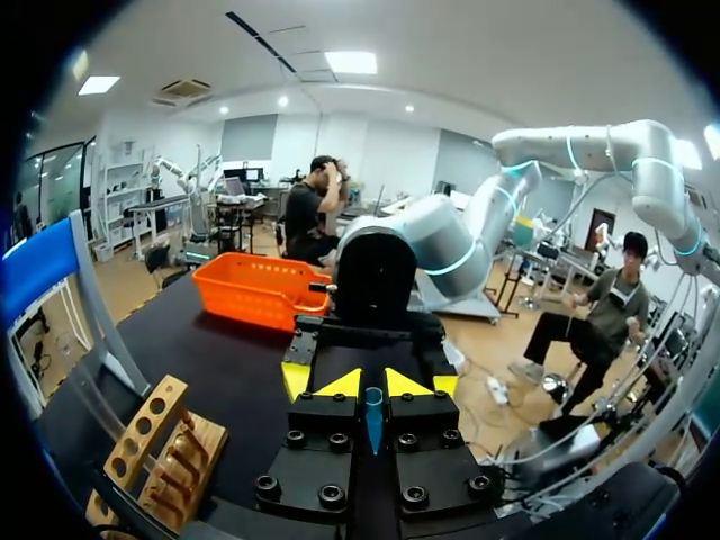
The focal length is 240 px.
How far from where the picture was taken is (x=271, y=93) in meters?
2.87

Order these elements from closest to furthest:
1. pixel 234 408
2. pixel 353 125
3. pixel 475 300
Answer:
1. pixel 234 408
2. pixel 475 300
3. pixel 353 125

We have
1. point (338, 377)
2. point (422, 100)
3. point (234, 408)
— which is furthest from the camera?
point (422, 100)

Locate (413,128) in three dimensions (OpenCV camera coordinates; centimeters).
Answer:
(89.5, -328.7, 432.7)

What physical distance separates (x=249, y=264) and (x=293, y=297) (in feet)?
0.44

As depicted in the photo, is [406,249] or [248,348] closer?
[406,249]

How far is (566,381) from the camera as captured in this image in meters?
1.26

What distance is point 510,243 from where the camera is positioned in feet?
7.22

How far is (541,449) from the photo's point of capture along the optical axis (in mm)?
549

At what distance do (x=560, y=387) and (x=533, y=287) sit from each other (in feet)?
6.48

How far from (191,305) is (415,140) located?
524.9 cm

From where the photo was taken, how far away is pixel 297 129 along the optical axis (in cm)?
437.7

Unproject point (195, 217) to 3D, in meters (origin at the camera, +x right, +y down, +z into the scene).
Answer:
(-2.043, -0.741, 2.140)

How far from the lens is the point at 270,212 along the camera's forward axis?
480.5cm

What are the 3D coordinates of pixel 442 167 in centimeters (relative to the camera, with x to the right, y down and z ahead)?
(156.4, -253.0, 468.3)

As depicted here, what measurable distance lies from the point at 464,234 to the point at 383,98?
4.08 m

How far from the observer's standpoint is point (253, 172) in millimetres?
4584

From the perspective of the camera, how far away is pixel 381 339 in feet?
0.70

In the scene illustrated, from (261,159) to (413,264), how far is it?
591.6 cm

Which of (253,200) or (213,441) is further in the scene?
(253,200)

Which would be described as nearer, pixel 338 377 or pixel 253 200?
pixel 338 377

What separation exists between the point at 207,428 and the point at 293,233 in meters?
1.62

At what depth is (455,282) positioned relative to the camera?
365mm
